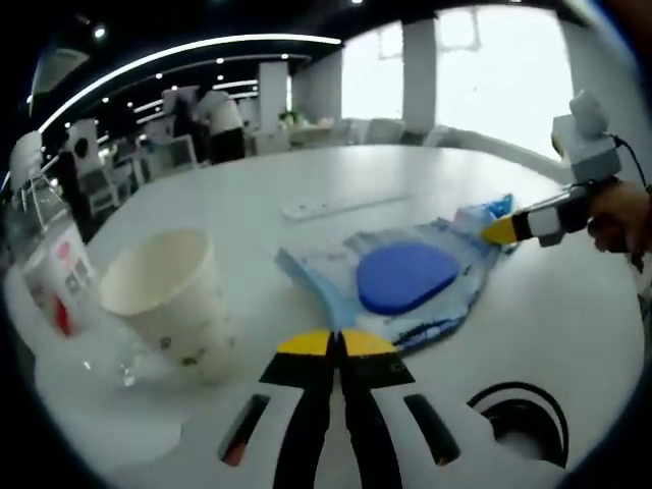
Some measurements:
closer one (the spot at pixel (218, 265), the spot at pixel (420, 75)) ... The spot at pixel (218, 265)
deeper of the spot at pixel (169, 362) and the spot at pixel (456, 178) ... The spot at pixel (456, 178)
nearest to cam (the spot at pixel (314, 138)|the spot at pixel (264, 79)) ... The spot at pixel (314, 138)
depth of the spot at pixel (415, 355) ... 0.120 m
dist the spot at pixel (218, 265) to the spot at pixel (420, 75) ... 3.150 m
